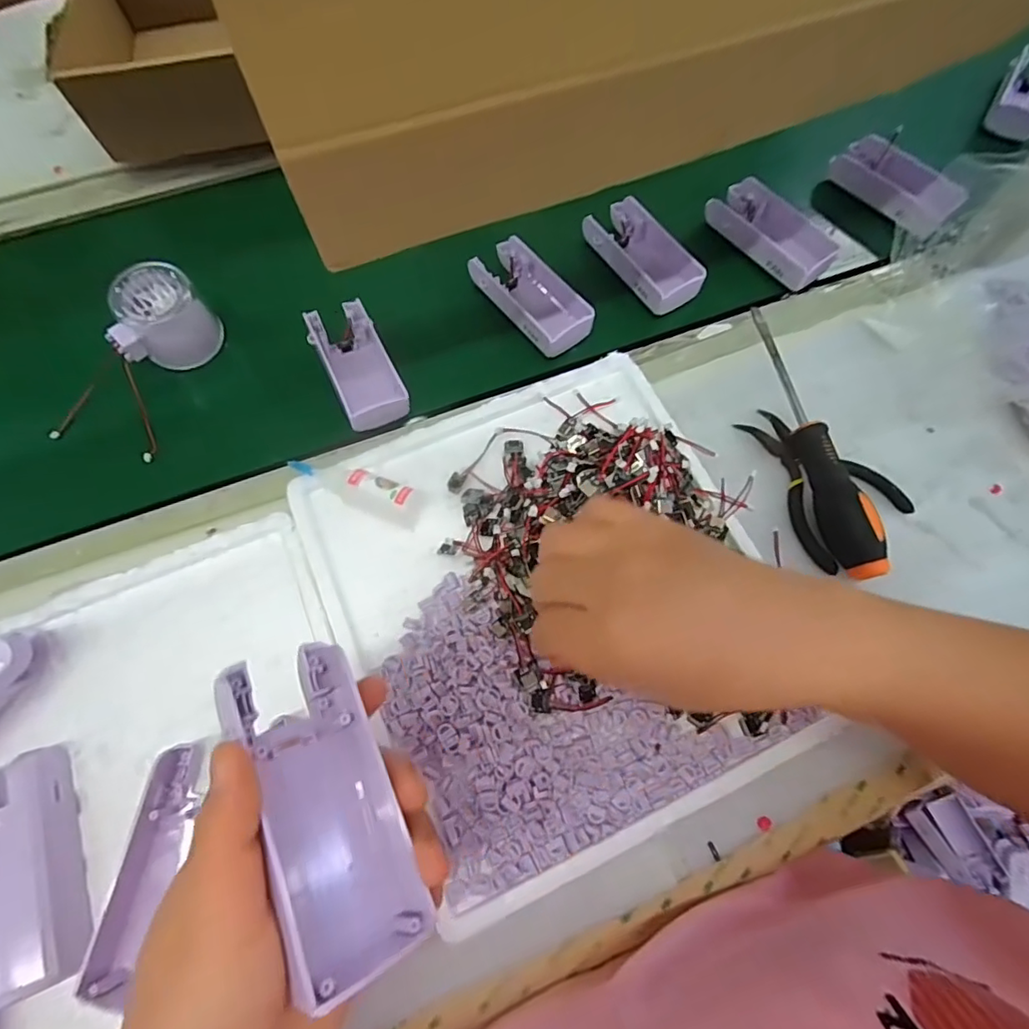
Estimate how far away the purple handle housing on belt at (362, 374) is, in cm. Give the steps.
Edge pixels: (315, 310), (375, 429)
Physical size parallel to the image plane ≈ 9.9 cm
Size in pixels = √((375 - 315)² + (429 - 310)²) = 133 px
Focal length ≈ 550 px
Depth = focal length · physical size / size in pixels = 550 · 9.9 / 133 = 40.9 cm
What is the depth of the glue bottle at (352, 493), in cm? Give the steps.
Edge pixels: (289, 462), (420, 514)
Physical size parallel to the image plane ≈ 8.9 cm
Size in pixels = √((420 - 289)² + (514 - 462)²) = 141 px
Depth = focal length · physical size / size in pixels = 550 · 8.9 / 141 = 34.7 cm
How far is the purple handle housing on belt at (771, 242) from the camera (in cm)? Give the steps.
Edge pixels: (712, 198), (814, 281)
Physical size parallel to the image plane ≈ 10.8 cm
Size in pixels = √((814 - 712)² + (281 - 198)²) = 132 px
Depth = focal length · physical size / size in pixels = 550 · 10.8 / 132 = 45.0 cm
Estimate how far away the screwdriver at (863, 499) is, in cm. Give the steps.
Edge pixels: (759, 308), (858, 580)
Physical size parallel to the image plane ≈ 19.6 cm
Size in pixels = √((858 - 759)² + (580 - 308)²) = 289 px
Depth = focal length · physical size / size in pixels = 550 · 19.6 / 289 = 37.3 cm
